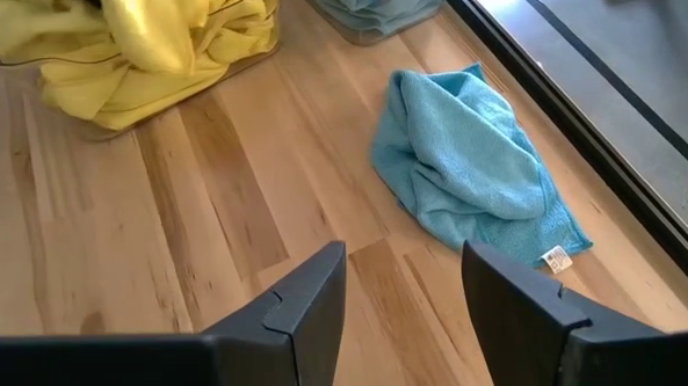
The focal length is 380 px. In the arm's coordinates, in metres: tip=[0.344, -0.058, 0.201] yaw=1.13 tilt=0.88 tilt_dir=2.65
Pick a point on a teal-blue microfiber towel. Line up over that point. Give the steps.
Teal-blue microfiber towel: pixel (461, 168)
Where the gripper would land: (368, 348)
Offset right in the picture ≈ 0.079 m
Offset up in the picture ≈ 0.147 m
Picture right, in the arm's axes = (cos(yaw), sin(yaw)) = (cos(1.13), sin(1.13)) = (0.427, 0.904)
Picture up, in the arm's axes = (-sin(yaw), cos(yaw)) = (-0.904, 0.427)
Move = offset right * picture right + offset up * picture up = 0.079 * (0.427, 0.904) + 0.147 * (-0.904, 0.427) = (-0.099, 0.134) m
Target = tip + move = (0.344, -0.058) + (-0.099, 0.134) = (0.245, 0.076) m
Length of the move = sqrt((-0.099)^2 + 0.134^2) = 0.167 m
Lined up to begin with (within 0.02 m)? 0.167 >= 0.02, so no
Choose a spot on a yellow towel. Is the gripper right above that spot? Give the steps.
Yellow towel: pixel (128, 58)
Where the gripper would land: (368, 348)
Offset right in the picture ≈ -0.208 m
Offset up in the picture ≈ 0.209 m
Picture right, in the arm's axes = (cos(yaw), sin(yaw)) = (cos(1.13), sin(1.13)) = (0.427, 0.904)
Picture up, in the arm's axes = (-sin(yaw), cos(yaw)) = (-0.904, 0.427)
Move = offset right * picture right + offset up * picture up = -0.208 * (0.427, 0.904) + 0.209 * (-0.904, 0.427) = (-0.278, -0.099) m
Target = tip + move = (0.344, -0.058) + (-0.278, -0.099) = (0.066, -0.157) m
Length of the move = sqrt((-0.278)^2 + (-0.099)^2) = 0.295 m
Lined up (within 0.02 m)? 0.295 >= 0.02, so no
